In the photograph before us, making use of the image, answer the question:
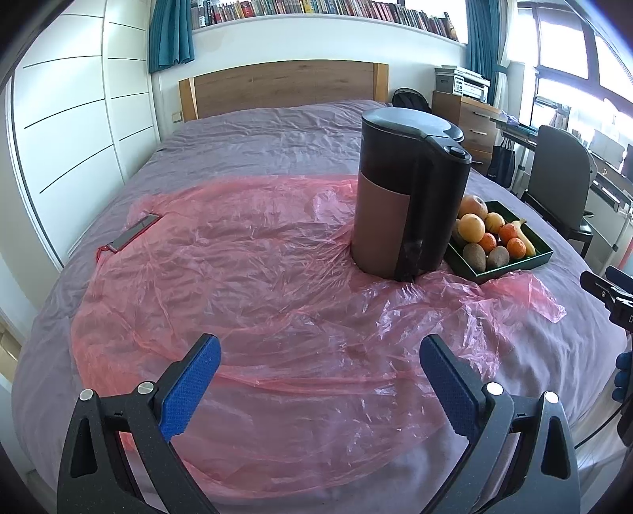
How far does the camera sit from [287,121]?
118.9cm

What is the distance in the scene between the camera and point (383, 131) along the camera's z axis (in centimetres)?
22.1

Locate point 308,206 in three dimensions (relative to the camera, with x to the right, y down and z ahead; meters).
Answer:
(-0.017, -0.121, 0.473)

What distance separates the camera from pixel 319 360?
0.25 m

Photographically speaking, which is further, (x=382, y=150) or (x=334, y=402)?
(x=382, y=150)

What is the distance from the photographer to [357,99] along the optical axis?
1393 mm

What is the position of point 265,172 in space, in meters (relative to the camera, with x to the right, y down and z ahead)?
(-0.148, -0.268, 0.646)

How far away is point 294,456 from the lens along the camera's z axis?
17.0 cm

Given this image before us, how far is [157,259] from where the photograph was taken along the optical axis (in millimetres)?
381

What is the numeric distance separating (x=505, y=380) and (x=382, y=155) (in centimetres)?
30.3

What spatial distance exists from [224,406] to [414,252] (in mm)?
277

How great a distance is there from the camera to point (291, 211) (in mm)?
467

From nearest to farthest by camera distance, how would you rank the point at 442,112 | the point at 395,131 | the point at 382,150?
the point at 395,131, the point at 382,150, the point at 442,112

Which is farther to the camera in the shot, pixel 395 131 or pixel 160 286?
pixel 160 286

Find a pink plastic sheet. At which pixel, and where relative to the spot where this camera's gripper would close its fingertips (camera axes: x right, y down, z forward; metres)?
(253, 285), offset (-0.090, -0.009, 0.206)

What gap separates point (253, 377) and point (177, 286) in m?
0.20

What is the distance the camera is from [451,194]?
0.615 ft

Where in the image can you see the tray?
[542, 257]

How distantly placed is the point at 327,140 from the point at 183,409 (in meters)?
1.04
